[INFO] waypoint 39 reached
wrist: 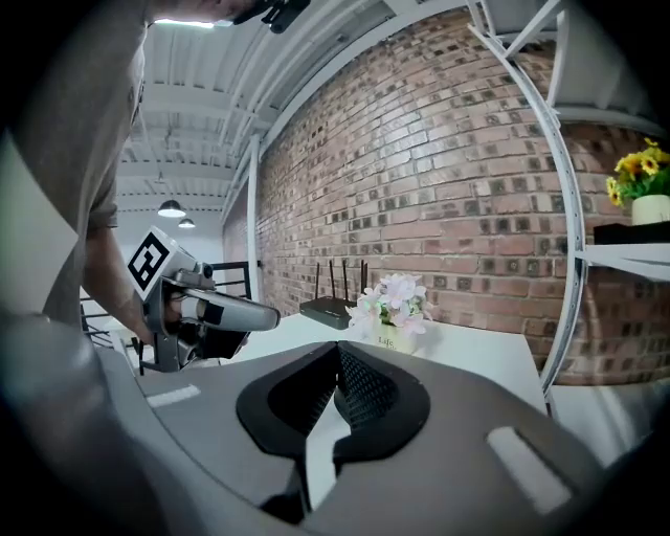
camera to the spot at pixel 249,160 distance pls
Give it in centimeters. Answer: 200.1 centimeters
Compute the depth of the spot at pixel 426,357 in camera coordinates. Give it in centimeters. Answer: 32.5 centimeters
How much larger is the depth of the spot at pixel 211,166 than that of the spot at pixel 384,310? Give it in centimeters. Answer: 211.2 centimeters
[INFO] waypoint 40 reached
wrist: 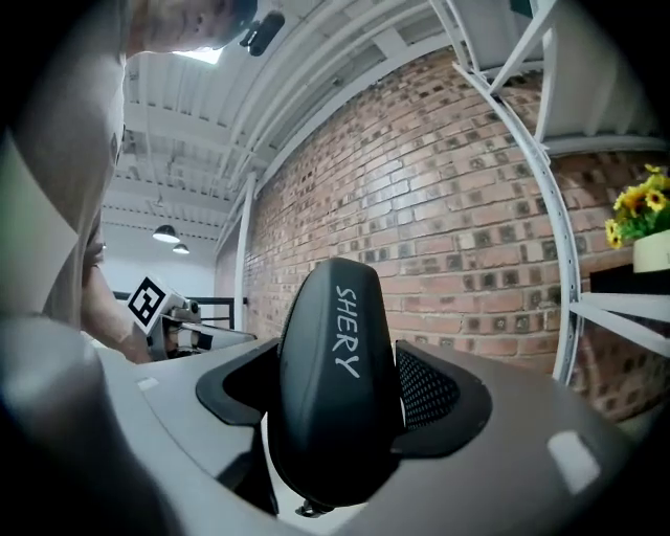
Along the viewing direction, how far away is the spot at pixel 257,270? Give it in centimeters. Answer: 157.0 centimeters
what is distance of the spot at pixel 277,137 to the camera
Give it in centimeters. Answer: 156.3 centimeters
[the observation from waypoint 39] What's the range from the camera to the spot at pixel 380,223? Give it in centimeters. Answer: 64.9 centimeters
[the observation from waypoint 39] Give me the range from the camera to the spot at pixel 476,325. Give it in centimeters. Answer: 39.7 centimeters
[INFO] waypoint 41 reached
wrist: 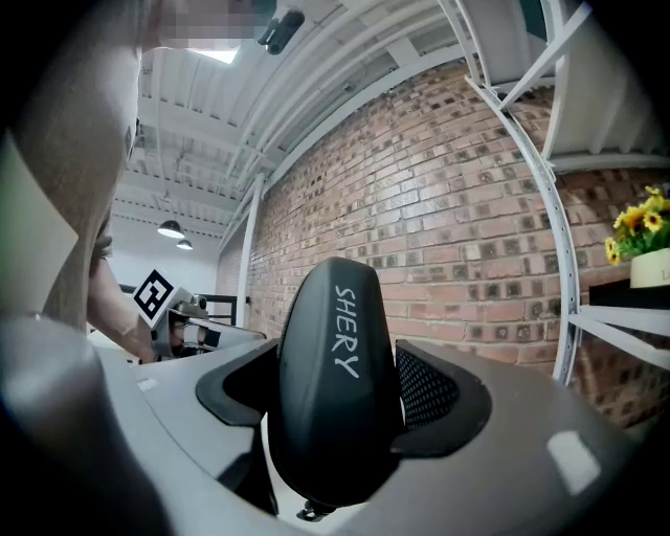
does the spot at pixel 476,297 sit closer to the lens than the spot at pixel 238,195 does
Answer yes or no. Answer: Yes
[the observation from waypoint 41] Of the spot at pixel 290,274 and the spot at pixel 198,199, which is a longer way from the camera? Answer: The spot at pixel 198,199
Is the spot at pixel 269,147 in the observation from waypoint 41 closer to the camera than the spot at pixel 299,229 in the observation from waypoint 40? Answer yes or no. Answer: No
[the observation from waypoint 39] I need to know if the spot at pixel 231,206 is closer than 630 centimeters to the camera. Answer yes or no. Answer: Yes
